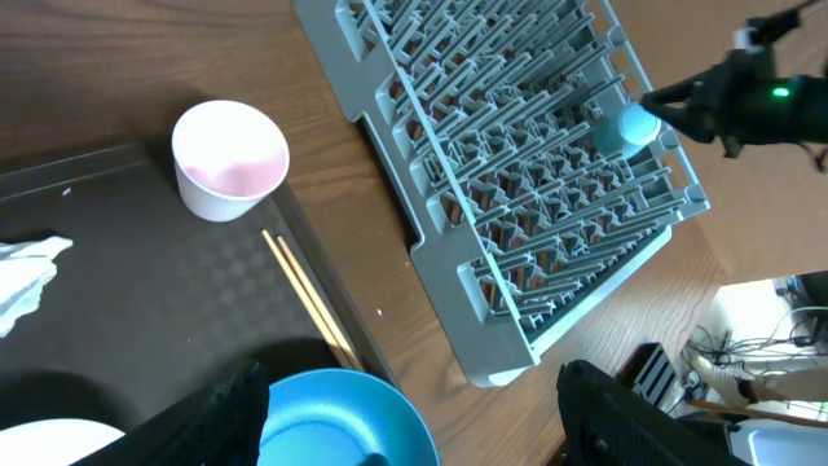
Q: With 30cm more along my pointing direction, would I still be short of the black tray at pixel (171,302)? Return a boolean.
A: false
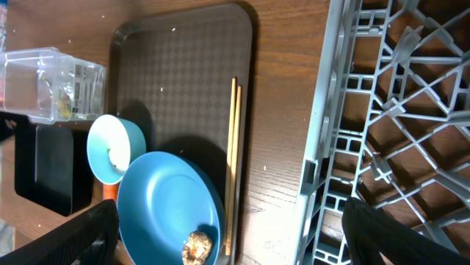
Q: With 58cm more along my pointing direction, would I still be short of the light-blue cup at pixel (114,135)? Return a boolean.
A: false
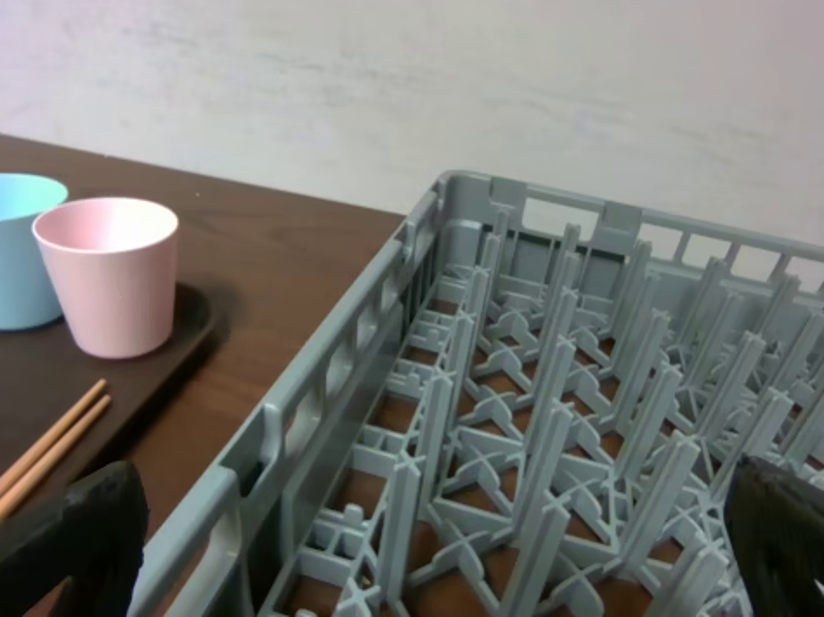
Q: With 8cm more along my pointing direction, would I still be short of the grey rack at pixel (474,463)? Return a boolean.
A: true
